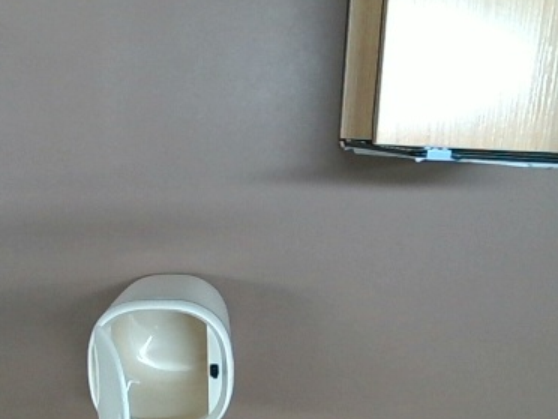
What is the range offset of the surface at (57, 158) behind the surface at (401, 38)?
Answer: ~5.1 inches
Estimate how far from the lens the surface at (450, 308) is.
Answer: ~25.8 inches
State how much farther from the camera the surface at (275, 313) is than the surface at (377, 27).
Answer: ~5.8 inches
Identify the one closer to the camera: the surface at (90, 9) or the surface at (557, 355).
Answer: the surface at (90, 9)
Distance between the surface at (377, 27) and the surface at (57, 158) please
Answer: ~13.6 inches
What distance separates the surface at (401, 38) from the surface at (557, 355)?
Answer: ~16.4 inches
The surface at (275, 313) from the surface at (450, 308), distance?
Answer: ~7.6 inches
